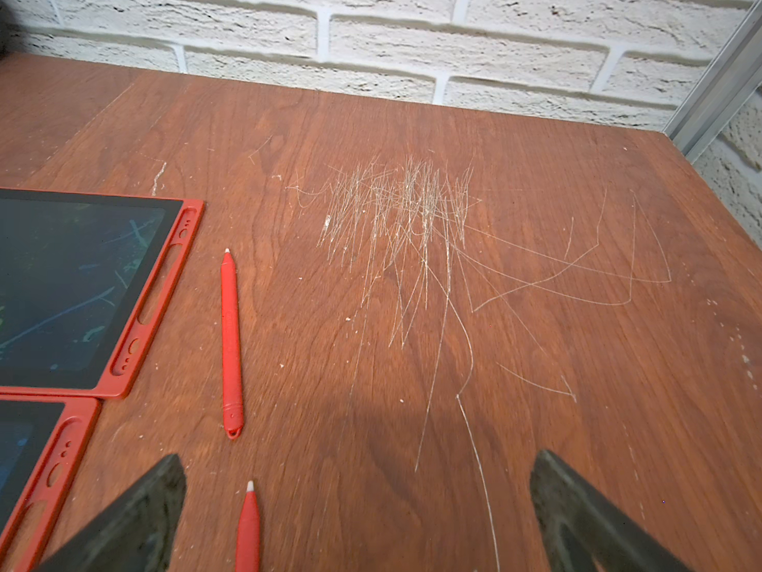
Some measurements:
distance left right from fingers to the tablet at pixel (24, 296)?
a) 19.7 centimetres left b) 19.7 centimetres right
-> a)
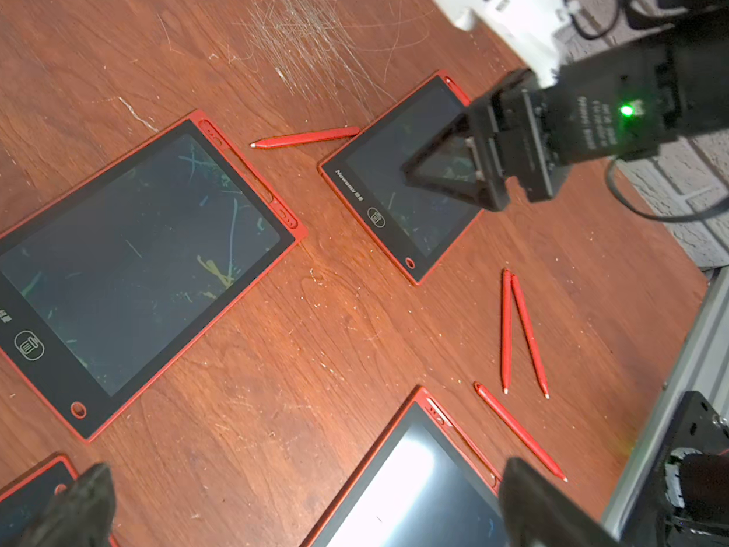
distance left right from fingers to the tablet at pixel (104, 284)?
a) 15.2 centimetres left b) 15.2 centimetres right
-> a)
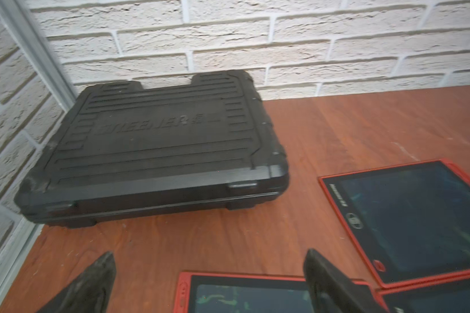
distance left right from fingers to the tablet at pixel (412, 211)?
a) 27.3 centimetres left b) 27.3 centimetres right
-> b)
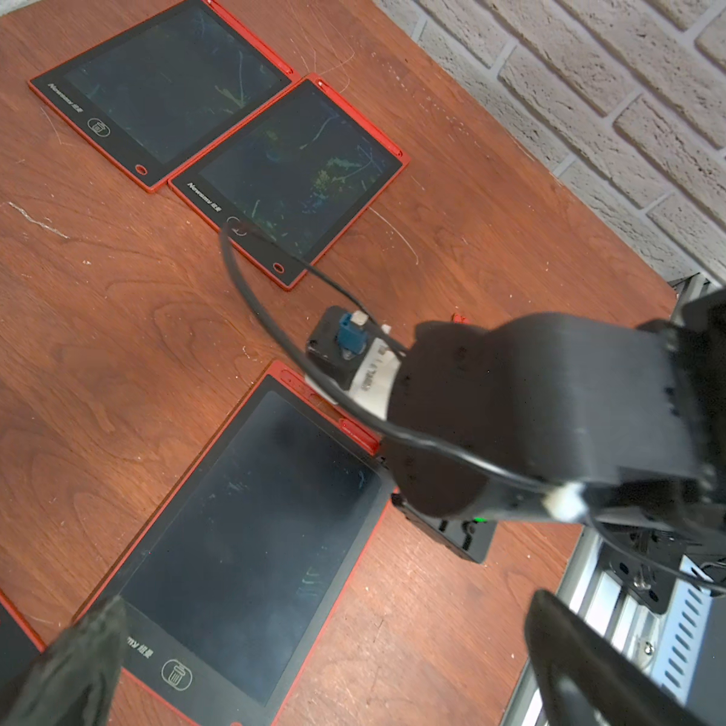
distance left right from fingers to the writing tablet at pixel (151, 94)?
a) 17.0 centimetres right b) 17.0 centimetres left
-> b)
